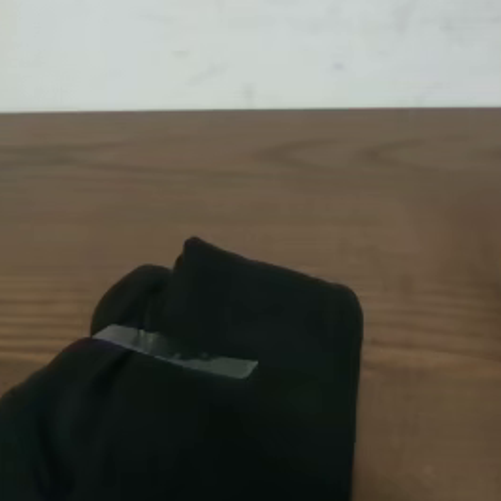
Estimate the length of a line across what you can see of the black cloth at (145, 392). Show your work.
True span ≈ 14.7 cm
Opposite edges: (9, 392), (355, 394)
Span in the image = √((355 − 9)² + (394 − 392)²) = 346 px
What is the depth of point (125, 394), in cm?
25.0
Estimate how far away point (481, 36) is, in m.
0.573
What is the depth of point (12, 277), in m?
0.403
